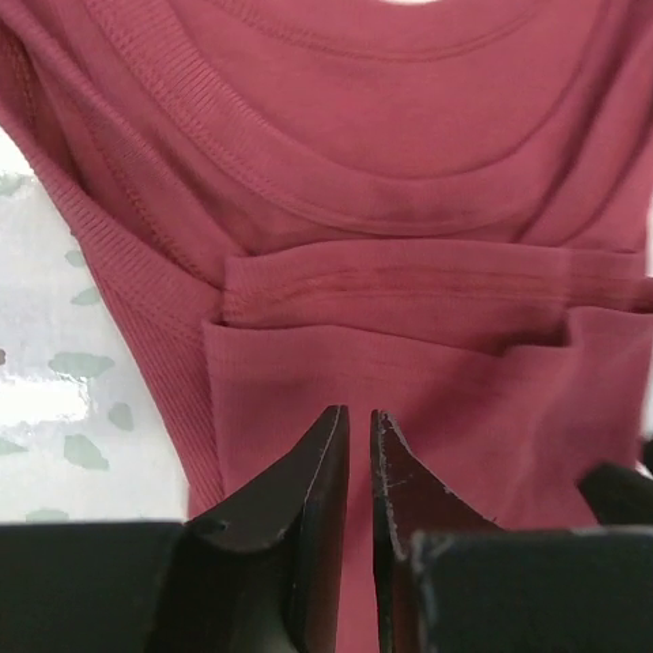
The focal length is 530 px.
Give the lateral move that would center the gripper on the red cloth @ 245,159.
That's 3.4 centimetres left.
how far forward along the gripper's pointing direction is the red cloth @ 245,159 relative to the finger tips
The red cloth @ 245,159 is 6.4 centimetres ahead.
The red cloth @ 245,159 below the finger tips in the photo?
No.
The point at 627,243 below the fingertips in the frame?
No.
